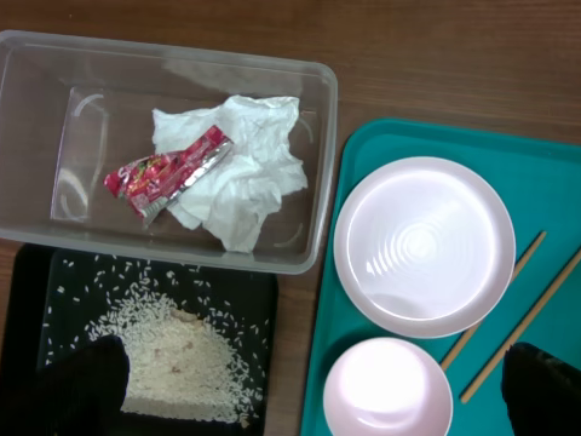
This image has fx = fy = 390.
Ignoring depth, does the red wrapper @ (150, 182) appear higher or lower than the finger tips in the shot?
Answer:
higher
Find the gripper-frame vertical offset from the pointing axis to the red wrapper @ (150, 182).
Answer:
down 7.2 centimetres
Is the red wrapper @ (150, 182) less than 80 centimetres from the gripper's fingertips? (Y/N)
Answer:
Y
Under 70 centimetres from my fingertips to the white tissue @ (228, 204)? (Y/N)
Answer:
Y
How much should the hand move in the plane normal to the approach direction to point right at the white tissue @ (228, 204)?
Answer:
left 9.3 centimetres, down 9.5 centimetres
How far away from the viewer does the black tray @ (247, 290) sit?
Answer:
42.5 centimetres
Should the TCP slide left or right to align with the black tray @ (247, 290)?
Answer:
left
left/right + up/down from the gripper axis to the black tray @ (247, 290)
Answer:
left 7.5 centimetres, down 18.3 centimetres
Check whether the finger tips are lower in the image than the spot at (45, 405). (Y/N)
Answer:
N
